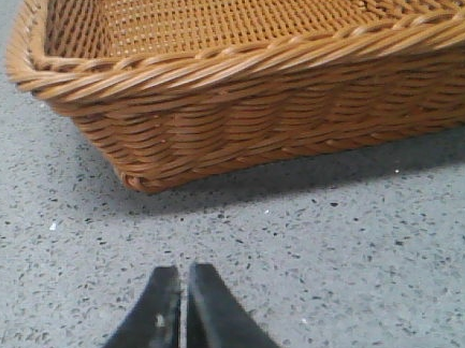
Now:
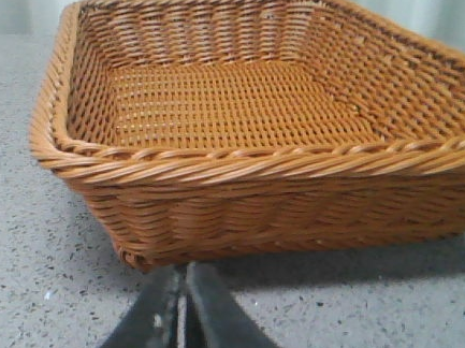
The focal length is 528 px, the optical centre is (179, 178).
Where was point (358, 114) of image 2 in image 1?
[365, 9]
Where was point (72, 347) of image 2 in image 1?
[81, 272]
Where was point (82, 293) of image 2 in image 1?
[87, 221]
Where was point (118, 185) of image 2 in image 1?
[103, 100]
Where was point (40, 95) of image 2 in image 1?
[16, 21]
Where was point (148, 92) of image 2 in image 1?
[141, 16]
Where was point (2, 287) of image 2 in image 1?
[6, 223]
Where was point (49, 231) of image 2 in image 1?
[50, 165]
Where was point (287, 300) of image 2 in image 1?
[299, 204]
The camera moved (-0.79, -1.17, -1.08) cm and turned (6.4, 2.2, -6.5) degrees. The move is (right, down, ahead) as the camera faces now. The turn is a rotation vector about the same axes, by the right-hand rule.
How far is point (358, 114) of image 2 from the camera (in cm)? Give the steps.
Match in image 1: (365, 9)
Lens distortion: small
With the camera's turn undone = (365, 9) rotated by (-6.4, -2.2, 6.5) degrees = (352, 94)
Parallax in y = 94 − 114 = -20 px
Pixels from centre = 94 − 178 = -84 px
Depth = (focal length × move down − pixels from centre × move ahead) / parallax = (528 × (-1.17) − (-84) × (-1.08)) / (-20) = (-617.76 − 90.72) / (-20) = -708.48 / (-20) = 35.4 cm
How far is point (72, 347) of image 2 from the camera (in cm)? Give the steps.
Match in image 1: (81, 272)
Lens distortion: small
With the camera's turn undone = (81, 272) rotated by (-6.4, -2.2, 6.5) degrees = (43, 322)
Parallax in x = 43 − 72 = -29 px
Pixels from centre = 43 − 179 = -136 px
Depth = (focal length × move right − pixels from centre × move ahead) / parallax = (528 × (-0.79) − (-136) × (-1.08)) / (-29) = (-417.12 − 146.88) / (-29) = -564 / (-29) = 19.4 cm
